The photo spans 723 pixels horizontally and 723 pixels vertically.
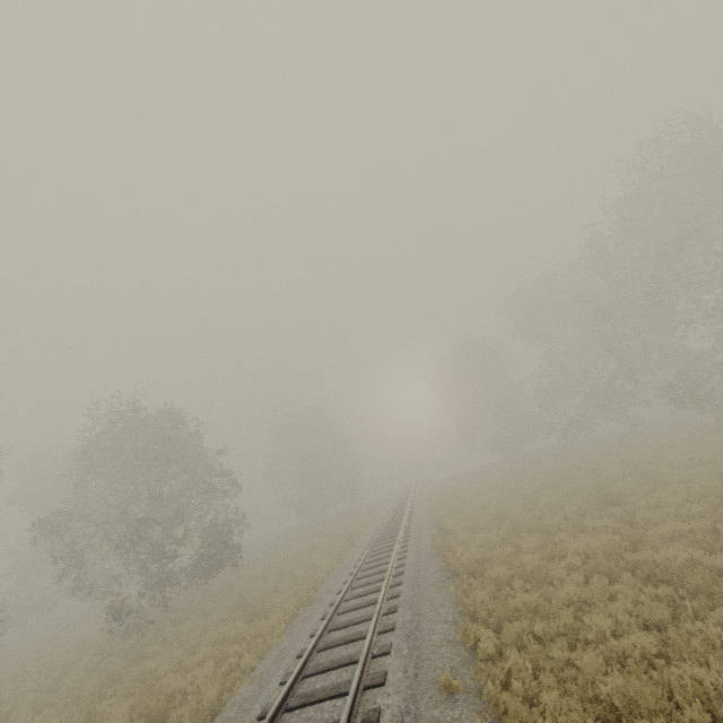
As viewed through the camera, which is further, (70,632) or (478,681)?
(70,632)

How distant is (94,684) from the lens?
1163 centimetres

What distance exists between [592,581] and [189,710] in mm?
9897

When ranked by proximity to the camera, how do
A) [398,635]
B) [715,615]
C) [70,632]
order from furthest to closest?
[70,632], [398,635], [715,615]

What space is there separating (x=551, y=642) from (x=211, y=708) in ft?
26.0

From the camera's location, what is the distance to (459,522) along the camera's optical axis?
64.9 ft

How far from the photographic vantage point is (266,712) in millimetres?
6797

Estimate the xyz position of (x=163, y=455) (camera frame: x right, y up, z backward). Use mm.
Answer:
(-11054, -5260, -20156)

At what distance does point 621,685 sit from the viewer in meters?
4.95

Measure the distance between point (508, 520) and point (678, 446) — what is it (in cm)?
1051

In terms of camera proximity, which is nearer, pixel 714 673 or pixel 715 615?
pixel 714 673

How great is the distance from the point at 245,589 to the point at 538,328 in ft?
113

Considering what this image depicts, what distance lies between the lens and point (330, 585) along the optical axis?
1498 cm

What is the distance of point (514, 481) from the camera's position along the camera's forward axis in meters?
27.1

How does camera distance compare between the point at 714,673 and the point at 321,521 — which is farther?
the point at 321,521

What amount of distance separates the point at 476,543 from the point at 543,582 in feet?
16.8

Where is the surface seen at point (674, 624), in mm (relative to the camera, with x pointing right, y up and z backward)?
(5833, -4887, -6727)

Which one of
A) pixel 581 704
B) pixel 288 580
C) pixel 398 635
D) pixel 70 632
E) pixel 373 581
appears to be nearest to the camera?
pixel 581 704

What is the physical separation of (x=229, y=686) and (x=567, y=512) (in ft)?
44.6

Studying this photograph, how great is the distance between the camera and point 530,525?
14.1 m

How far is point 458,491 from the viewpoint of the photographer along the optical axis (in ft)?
110
